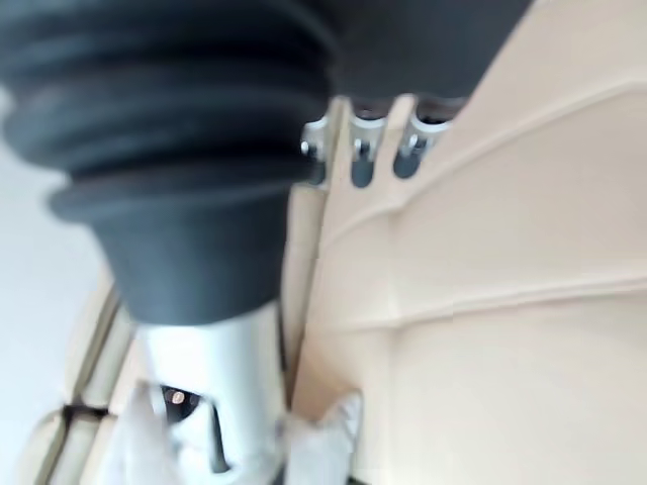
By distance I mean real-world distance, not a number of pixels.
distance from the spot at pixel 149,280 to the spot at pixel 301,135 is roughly 2 in
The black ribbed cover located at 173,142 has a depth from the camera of 2 in.
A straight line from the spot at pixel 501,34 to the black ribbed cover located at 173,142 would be 3 in long.
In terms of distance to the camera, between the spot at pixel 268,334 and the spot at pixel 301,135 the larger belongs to the spot at pixel 268,334.
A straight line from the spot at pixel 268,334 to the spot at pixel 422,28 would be 3 in long.
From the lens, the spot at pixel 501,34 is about 3 in away.
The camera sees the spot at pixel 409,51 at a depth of 3 in.
